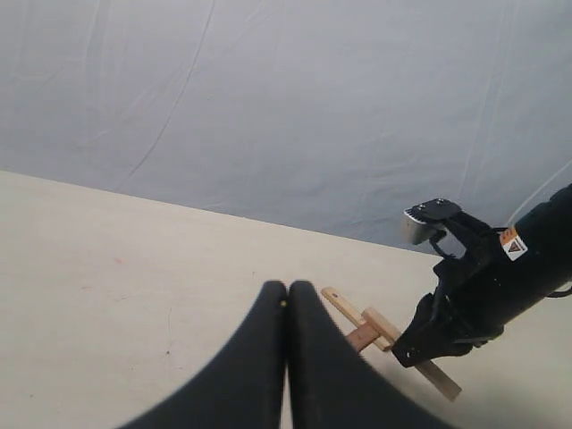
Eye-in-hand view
For this image, determine the depth of the point at column 209, row 247. (in cm) Reply in plain English.
Around 63.3 cm.
How far back from the lens is the point at column 508, row 75? (in cm) Reply in plain English.
The point at column 508, row 75 sits about 96.5 cm away.
how far behind the point at column 133, row 264, depth-wise, is the point at column 348, row 219? (in cm) Reply in plain English.
The point at column 348, row 219 sits 46.9 cm further back.
depth from camera for the point at column 180, row 145
(in cm) Reply in plain English.
Its depth is about 85.3 cm.
what depth is the point at column 393, row 285 at
(in cm) Reply in plain English.
About 69.2 cm.
What's the z-distance of the point at column 196, row 138 from the camera? (in cm) Reply in plain English.
Roughly 85.7 cm.
